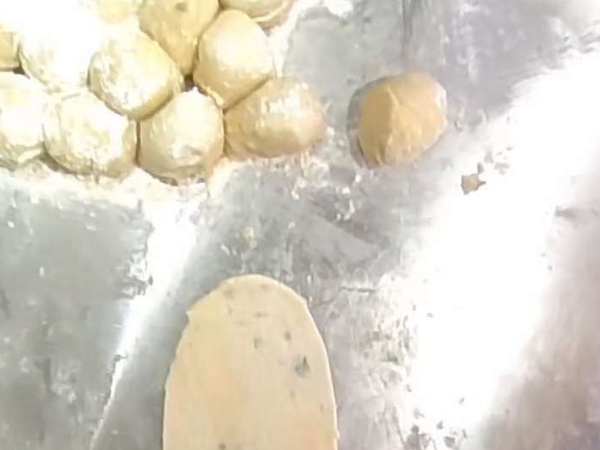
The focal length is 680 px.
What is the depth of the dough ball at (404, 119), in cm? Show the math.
Endpoints: (351, 119), (447, 119)
Physical size ≈ 6.5 cm
Apparent size = 447 − 351 = 96 px
Depth = focal length × physical size / apparent size = 680 × 6.5 / 96 = 46.0 cm
